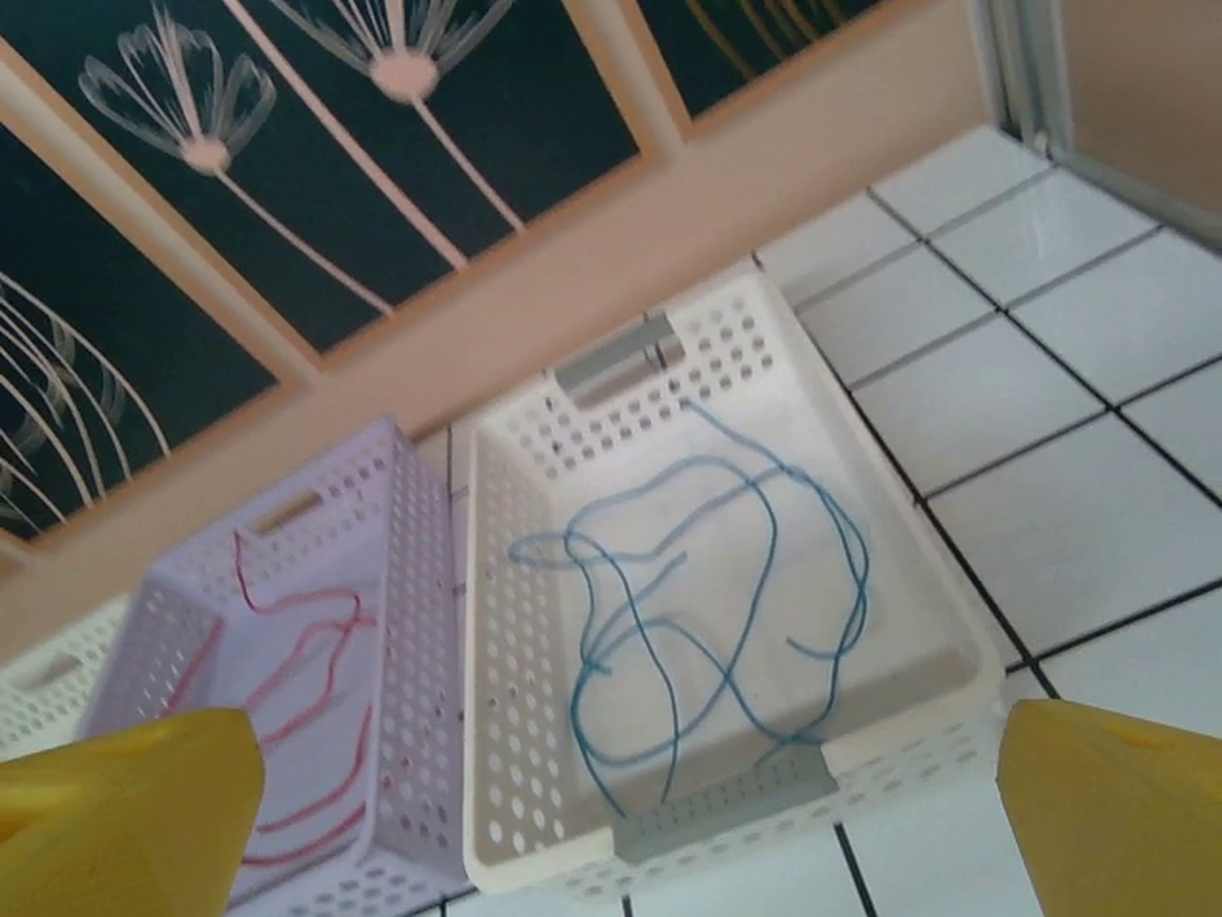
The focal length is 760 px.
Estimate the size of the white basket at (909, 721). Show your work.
Physical size ≈ 20.6 cm
Opposite edges: (467, 682), (906, 499)
Size in pixels = √((906 − 467)² + (682 − 499)²) = 476 px
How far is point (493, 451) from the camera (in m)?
0.48
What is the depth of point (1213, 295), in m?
0.38
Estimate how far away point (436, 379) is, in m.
0.66
